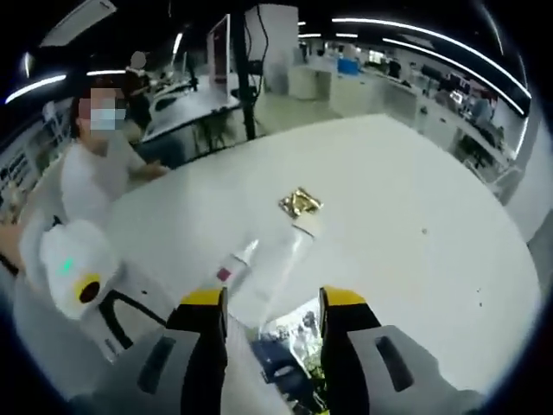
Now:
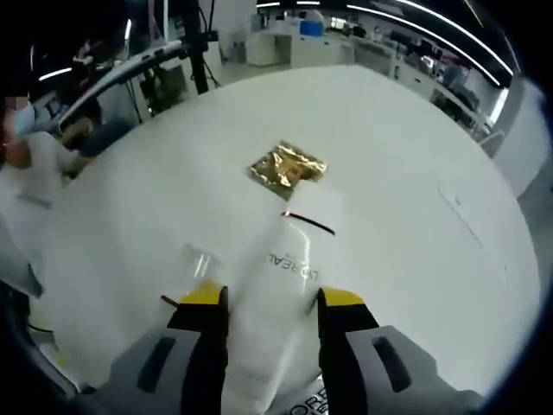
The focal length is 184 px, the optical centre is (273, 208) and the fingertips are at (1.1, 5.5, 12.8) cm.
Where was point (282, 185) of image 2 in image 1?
[295, 214]
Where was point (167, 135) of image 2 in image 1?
[225, 172]
